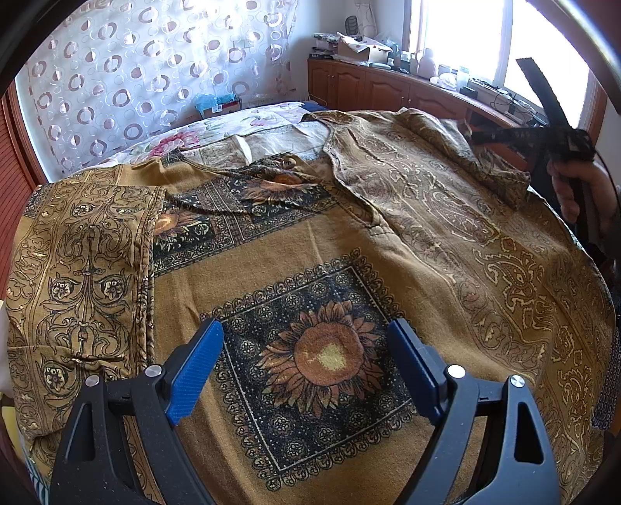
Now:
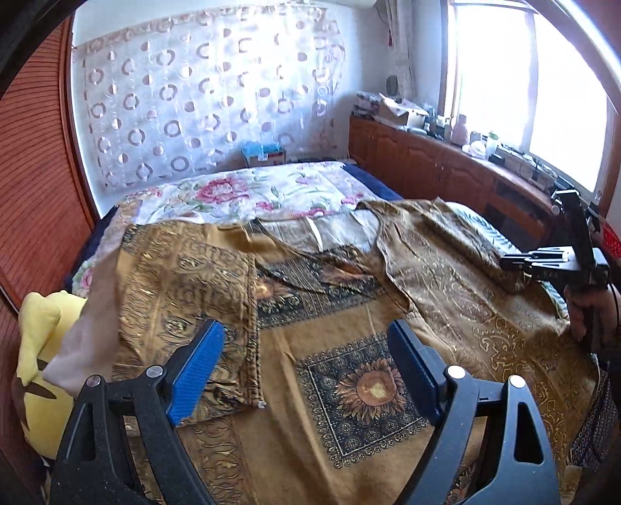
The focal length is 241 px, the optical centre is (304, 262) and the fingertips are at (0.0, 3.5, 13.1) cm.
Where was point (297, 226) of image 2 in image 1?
[222, 146]
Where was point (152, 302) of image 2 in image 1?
[42, 265]
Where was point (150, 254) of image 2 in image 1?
[47, 211]
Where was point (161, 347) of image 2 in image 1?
[43, 318]
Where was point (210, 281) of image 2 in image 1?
[99, 224]
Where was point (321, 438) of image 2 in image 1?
[242, 443]
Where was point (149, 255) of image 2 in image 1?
[47, 212]
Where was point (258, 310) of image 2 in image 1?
[153, 250]
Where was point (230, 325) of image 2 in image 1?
[120, 276]
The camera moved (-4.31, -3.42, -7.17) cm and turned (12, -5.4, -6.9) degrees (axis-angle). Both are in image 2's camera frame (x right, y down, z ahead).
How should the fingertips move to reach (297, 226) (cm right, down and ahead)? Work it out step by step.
Same point in image 1: (222, 146)
Lens distortion: too large to triangulate
Depth by eye ≈ 33.5 cm
Right of the camera = (x - centre x) × depth / focal length = (297 - 304) × 33.5 / 241 = -1.0 cm
Down from the camera = (y - centre y) × depth / focal length = (226 - 262) × 33.5 / 241 = -5.0 cm
Offset = (right, down, depth) - fingertips = (-1.0, -5.0, 33.5) - (0.0, 3.5, 13.1) = (-1.0, -8.5, 20.4) cm
Between the fingers? no
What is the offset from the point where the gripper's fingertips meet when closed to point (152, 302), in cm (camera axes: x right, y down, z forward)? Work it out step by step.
Same point in image 1: (42, 265)
Lens distortion: too large to triangulate
Depth by eye ≈ 18.1 cm
Right of the camera ≈ -13.5 cm
Down from the camera ≈ 3.6 cm
Offset = (right, down, depth) - fingertips = (-13.5, 3.6, 18.1) - (0.0, 3.5, 13.1) = (-13.5, 0.1, 5.0) cm
Between the fingers? no
